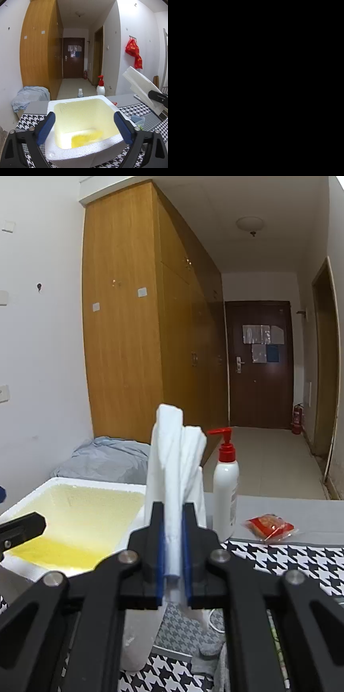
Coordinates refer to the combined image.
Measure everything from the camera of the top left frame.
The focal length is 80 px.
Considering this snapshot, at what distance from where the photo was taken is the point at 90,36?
3097 mm

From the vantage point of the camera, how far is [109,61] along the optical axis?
1.721 metres

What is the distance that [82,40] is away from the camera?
11.331 ft

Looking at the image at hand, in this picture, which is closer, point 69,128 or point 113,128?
point 113,128

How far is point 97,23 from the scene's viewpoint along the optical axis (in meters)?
2.170

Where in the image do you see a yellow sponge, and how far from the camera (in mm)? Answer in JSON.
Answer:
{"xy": [86, 139], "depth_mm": 235}

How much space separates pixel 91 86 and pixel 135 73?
9.140 feet

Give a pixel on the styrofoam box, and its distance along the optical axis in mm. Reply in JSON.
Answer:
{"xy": [84, 152], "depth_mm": 82}

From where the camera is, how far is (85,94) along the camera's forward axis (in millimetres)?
2293

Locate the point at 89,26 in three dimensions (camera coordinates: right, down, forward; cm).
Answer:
(23.5, -262.8, 290.9)

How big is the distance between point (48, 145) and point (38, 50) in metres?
1.417

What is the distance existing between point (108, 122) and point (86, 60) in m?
3.820

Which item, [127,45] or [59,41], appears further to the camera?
[59,41]

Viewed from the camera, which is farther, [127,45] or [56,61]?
[56,61]

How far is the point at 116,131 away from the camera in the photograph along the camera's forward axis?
0.168 metres

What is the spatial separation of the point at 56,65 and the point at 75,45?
2006 millimetres

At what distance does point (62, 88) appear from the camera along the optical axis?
106.34 inches

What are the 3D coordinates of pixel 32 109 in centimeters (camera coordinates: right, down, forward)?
(-32.5, 15.3, 40.2)

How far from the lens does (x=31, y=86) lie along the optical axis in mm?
1264
